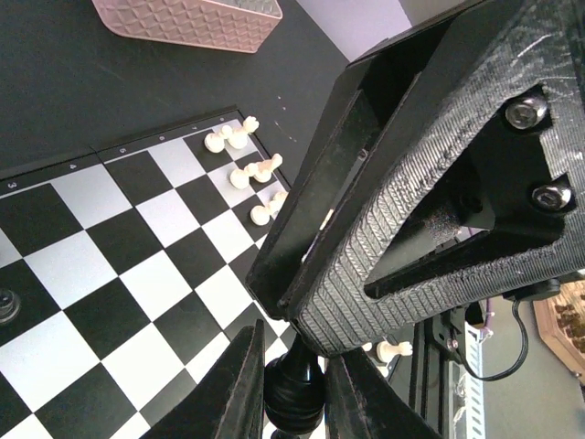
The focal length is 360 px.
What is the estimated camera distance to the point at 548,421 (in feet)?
1.726

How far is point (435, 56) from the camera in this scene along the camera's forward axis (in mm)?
77

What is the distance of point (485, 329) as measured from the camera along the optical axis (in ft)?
1.630

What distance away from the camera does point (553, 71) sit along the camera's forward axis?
0.067 m

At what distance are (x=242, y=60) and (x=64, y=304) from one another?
0.298m

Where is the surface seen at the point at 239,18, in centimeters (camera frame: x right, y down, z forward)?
(-5.0, -18.8, 33.0)

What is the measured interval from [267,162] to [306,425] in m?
0.251

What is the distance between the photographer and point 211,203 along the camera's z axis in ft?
0.847

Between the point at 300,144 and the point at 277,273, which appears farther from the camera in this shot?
the point at 300,144

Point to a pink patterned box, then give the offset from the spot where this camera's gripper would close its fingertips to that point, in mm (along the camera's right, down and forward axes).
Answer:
[192, 18], offset (-87, -206, 208)

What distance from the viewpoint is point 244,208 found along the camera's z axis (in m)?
0.277

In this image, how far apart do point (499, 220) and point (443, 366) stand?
36.3 centimetres

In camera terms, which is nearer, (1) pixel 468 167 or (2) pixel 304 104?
(1) pixel 468 167

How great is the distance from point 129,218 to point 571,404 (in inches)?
30.20

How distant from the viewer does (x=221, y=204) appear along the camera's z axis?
264 millimetres

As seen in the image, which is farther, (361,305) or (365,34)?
(365,34)

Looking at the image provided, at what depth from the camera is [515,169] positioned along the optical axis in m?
0.081

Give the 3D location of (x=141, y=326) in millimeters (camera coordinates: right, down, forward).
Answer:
(-83, 57, 194)
